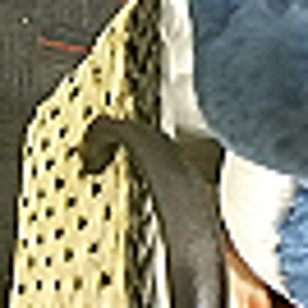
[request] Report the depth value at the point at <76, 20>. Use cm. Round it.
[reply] Its depth is about 85 cm.
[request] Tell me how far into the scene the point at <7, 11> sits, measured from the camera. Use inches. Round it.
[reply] It's 30 in away.
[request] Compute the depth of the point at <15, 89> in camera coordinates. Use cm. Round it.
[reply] 73 cm.
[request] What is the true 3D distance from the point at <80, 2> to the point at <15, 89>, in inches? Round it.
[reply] My estimate is 10 in.
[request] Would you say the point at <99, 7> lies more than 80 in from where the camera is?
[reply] No.
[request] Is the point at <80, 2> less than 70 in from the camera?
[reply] Yes.
